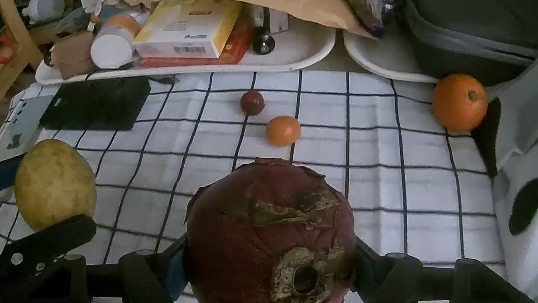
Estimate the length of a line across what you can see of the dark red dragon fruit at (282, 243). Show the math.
Actual span ≈ 5.6 cm
Edge pixels: (187, 243), (356, 243)
Apparent span = 356 - 187 = 169 px
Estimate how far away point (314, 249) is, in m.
0.09
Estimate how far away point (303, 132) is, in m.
0.28
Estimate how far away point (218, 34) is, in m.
0.33
